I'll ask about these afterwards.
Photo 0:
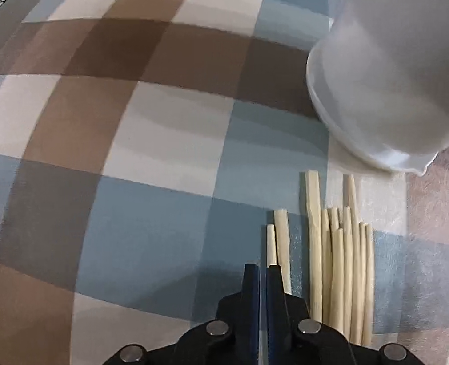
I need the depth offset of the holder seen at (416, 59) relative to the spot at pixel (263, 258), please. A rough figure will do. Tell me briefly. Just about -2 inches.
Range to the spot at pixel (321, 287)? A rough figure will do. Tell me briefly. Approximately 6 inches.
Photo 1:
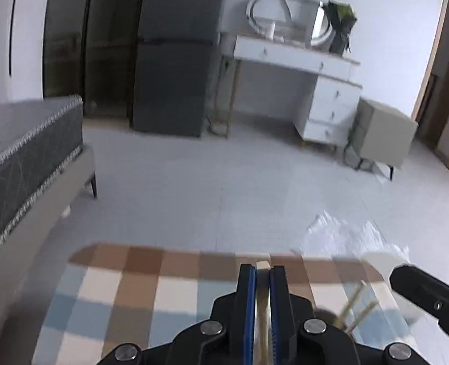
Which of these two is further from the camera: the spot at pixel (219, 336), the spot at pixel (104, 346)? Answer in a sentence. That would be the spot at pixel (104, 346).
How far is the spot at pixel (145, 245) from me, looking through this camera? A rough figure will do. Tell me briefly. Around 37 inches.
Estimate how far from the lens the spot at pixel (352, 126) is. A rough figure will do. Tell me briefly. Close to 74 inches.
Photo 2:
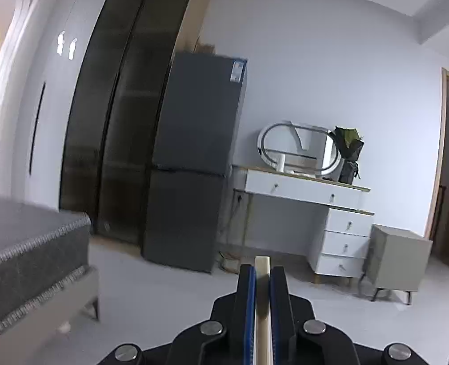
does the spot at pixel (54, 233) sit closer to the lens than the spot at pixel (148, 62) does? Yes.
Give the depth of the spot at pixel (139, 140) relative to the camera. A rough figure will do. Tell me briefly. Looks like 71 inches.
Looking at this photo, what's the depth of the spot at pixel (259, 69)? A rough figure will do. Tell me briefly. 82 inches from the camera.
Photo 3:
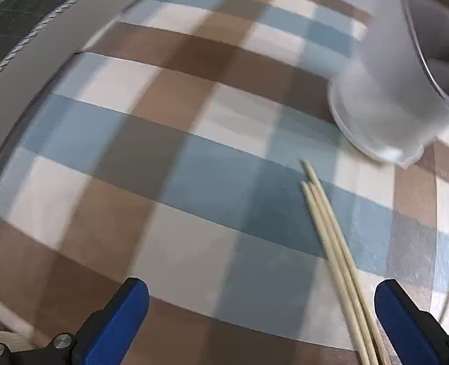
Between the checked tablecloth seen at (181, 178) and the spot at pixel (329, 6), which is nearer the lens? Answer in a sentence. The checked tablecloth seen at (181, 178) is closer.
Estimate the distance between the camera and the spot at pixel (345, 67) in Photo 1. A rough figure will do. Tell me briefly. 62 inches, roughly.
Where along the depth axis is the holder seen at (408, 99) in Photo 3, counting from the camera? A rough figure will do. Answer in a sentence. Its depth is about 6 inches.
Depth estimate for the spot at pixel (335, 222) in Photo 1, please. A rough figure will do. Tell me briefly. Looks like 46 inches.
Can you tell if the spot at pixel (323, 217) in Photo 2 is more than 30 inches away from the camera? Yes.
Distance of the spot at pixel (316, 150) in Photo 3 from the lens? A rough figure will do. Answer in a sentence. I'd estimate 9 inches.
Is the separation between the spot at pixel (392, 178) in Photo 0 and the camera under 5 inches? No.
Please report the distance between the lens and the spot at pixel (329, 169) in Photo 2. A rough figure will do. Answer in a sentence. It's roughly 80 inches from the lens.
